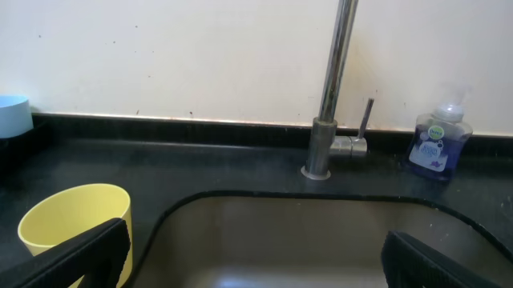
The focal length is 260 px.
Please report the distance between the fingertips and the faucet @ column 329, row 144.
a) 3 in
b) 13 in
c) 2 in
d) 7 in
b
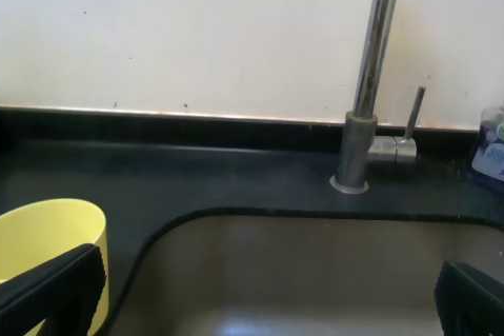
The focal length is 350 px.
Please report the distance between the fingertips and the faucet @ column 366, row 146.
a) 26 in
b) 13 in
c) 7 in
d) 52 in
b
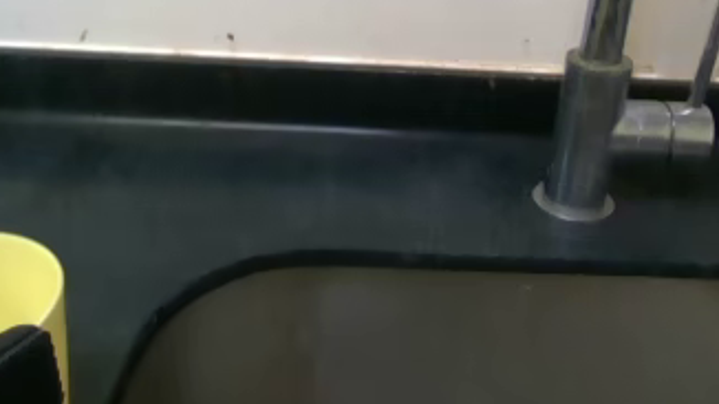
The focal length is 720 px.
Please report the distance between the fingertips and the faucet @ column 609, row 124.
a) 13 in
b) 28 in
a
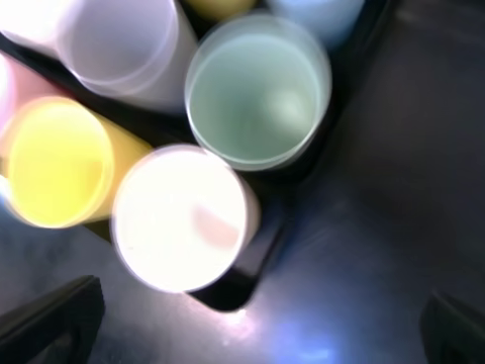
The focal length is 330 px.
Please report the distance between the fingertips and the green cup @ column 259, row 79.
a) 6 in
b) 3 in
a
